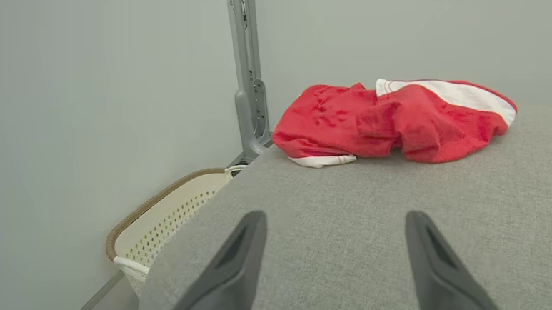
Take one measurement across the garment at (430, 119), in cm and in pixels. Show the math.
True span: about 27.2 cm
Endpoints: (276, 126), (514, 116)
Span in the image = sqrt((514 - 276)^2 + (126 - 116)^2) = 238 px
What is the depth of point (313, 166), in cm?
35.7
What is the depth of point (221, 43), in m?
0.782
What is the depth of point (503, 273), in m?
0.243
